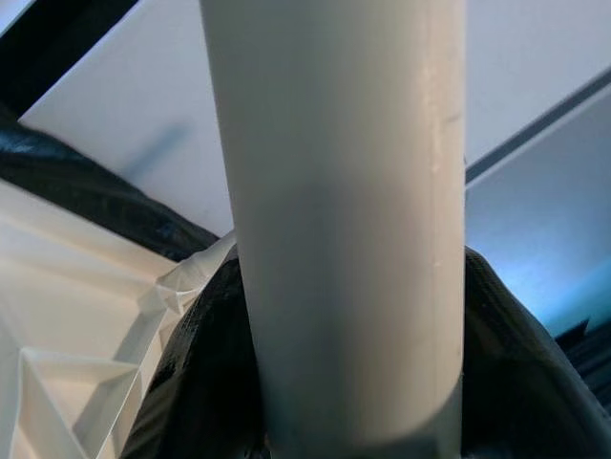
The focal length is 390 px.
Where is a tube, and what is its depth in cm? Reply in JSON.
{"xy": [338, 93], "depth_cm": 5.2}
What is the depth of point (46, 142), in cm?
54.5
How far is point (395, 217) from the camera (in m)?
0.053
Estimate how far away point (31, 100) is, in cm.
52.1
